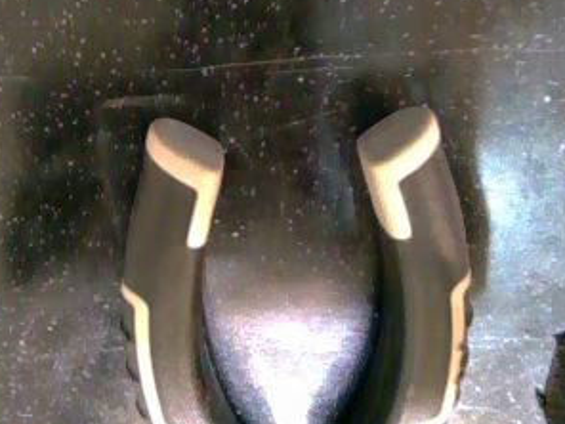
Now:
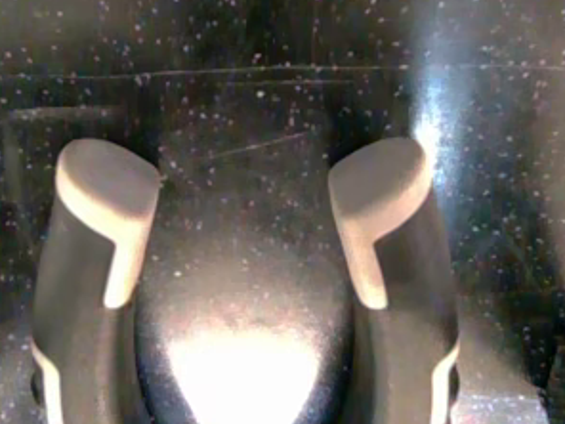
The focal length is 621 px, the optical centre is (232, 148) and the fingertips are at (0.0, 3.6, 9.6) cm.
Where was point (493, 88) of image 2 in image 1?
[483, 68]
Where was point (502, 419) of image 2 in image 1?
[513, 358]
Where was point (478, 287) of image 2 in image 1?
[483, 237]
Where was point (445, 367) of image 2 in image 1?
[461, 290]
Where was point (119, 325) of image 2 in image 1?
[197, 265]
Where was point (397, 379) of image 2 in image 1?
[422, 300]
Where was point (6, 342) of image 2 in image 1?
[91, 303]
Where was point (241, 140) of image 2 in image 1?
[286, 118]
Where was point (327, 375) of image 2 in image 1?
[361, 321]
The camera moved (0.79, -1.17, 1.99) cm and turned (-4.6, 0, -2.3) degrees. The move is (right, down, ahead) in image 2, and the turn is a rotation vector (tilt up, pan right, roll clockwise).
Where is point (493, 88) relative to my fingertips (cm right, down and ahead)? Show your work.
Match in image 1: (483, 68)
Lens distortion: small
With the camera's turn undone = (483, 68) rotated by (4.6, 0, 2.3) degrees = (490, 27)
Parallax in y = 27 - 88 = -61 px
Pixels from centre = 27 - 148 = -121 px
Depth = (focal length * move down - pixels from centre * move ahead) / parallax = (621 * (-1.17) - (-121) * 1.99) / (-61) = (-726.57 - (-240.79)) / (-61) = -485.78 / (-61) = 8.0 cm
Right of the camera = (x - centre x) * depth / focal length = (493 - 232) * 8.0 / 621 = 3.4 cm
Down from the camera = (y - centre y) * depth / focal length = (88 - 148) * 8.0 / 621 = -0.8 cm
From the fingertips = (right, down, depth) - fingertips = (3.4, -0.8, 8.0) - (0.0, 3.6, 9.6) = (3.4, -4.4, -1.6) cm
Between the fingers? no
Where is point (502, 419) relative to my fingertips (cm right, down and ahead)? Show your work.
Match in image 1: (513, 358)
Lens distortion: small
With the camera's turn undone = (513, 358) rotated by (4.6, 0, 2.3) degrees = (499, 315)
Parallax in y = 315 - 419 = -104 px
Pixels from centre = 315 - 148 = 167 px
Depth = (focal length * move down - pixels from centre * move ahead) / parallax = (621 * (-1.17) - 167 * 1.99) / (-104) = (-726.57 - 332.33) / (-104) = -1058.9 / (-104) = 10.2 cm
Right of the camera = (x - centre x) * depth / focal length = (502 - 232) * 10.2 / 621 = 4.4 cm
Down from the camera = (y - centre y) * depth / focal length = (419 - 148) * 10.2 / 621 = 4.5 cm
From the fingertips = (right, down, depth) - fingertips = (4.4, 4.5, 10.2) - (0.0, 3.6, 9.6) = (4.4, 0.9, 0.6) cm
Between the fingers? maybe
